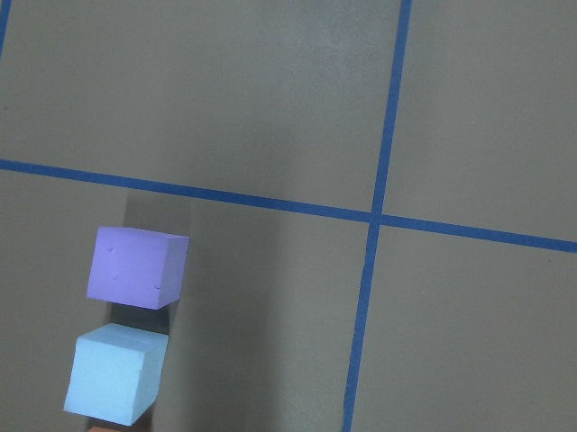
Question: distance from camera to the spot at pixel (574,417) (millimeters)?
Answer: around 379mm

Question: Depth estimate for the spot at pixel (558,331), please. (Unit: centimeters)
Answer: around 38.2cm

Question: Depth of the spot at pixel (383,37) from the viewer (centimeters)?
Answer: around 40.1cm

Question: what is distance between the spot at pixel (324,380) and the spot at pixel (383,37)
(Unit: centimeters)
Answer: around 33.3cm

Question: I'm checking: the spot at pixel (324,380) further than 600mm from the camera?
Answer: no

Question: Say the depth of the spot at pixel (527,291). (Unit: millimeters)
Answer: around 385mm

